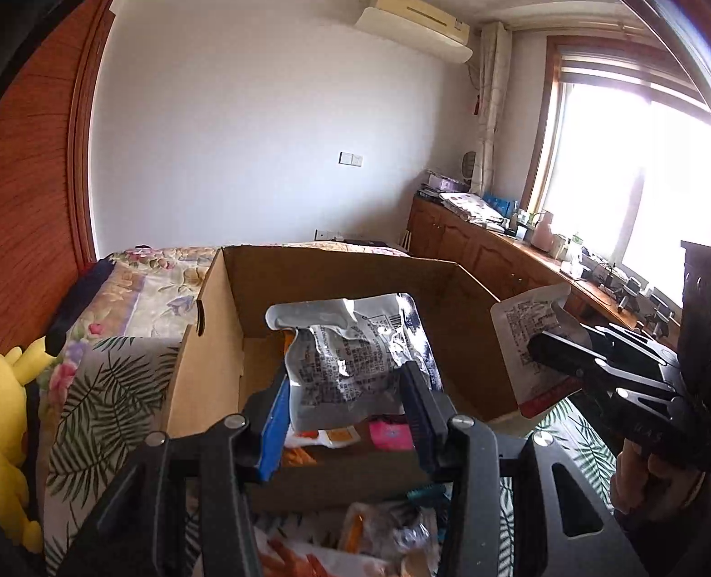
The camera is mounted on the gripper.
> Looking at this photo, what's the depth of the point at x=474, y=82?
around 66.8 in
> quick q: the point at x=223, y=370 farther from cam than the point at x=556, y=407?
no
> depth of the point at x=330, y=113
around 63.0 in
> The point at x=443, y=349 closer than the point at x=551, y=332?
no
